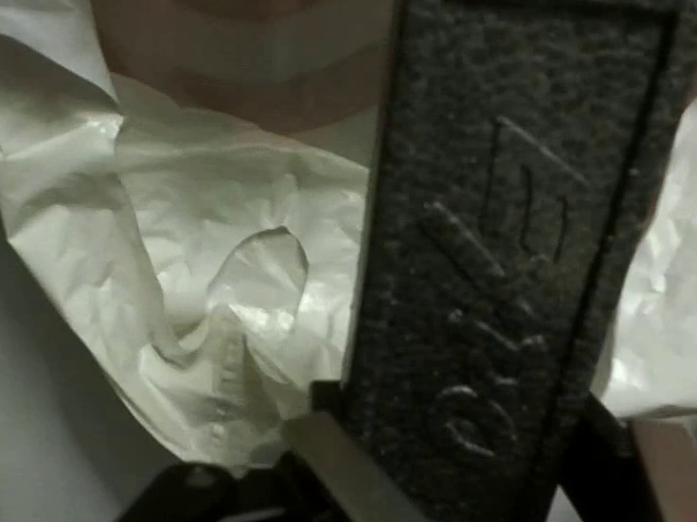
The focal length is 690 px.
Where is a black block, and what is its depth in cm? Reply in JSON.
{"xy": [543, 74], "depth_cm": 11.6}
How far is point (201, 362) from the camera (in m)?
0.293
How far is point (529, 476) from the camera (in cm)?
15.4
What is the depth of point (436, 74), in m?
0.118
